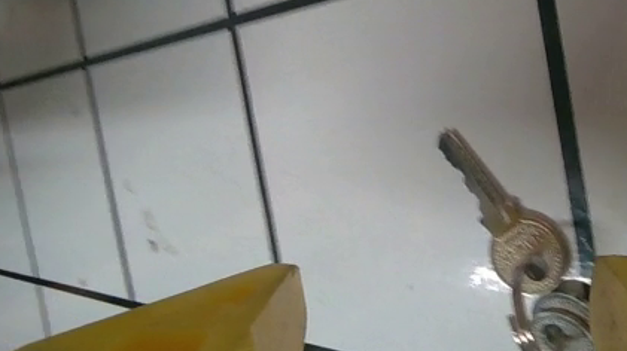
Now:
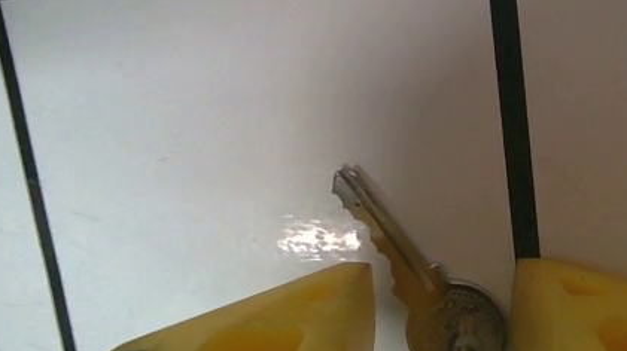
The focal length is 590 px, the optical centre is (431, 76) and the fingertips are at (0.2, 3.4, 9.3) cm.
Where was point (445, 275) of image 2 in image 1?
[519, 210]
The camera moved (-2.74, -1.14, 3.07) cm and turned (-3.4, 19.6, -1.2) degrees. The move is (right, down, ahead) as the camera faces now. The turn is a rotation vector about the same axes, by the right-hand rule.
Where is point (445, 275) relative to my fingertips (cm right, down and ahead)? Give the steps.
Same point in image 1: (519, 210)
Lens distortion: small
With the camera's turn undone = (519, 210) rotated by (3.4, -19.6, 1.2) degrees = (313, 174)
Parallax in x = 313 - 445 = -132 px
Pixels from centre = 313 - 431 = -118 px
Depth = (focal length * move right - pixels from centre * move ahead) / parallax = (590 * (-2.74) - (-118) * 3.07) / (-132) = (-1616.6 - (-362.26)) / (-132) = -1254.34 / (-132) = 9.5 cm
Right of the camera = (x - centre x) * depth / focal length = (445 - 431) * 9.5 / 590 = 0.2 cm
Down from the camera = (y - centre y) * depth / focal length = (275 - 76) * 9.5 / 590 = 3.2 cm
Offset = (right, down, depth) - fingertips = (0.2, 3.2, 9.5) - (0.2, 3.4, 9.3) = (0.0, -0.2, 0.2) cm
Is that point where the fingertips would close? yes
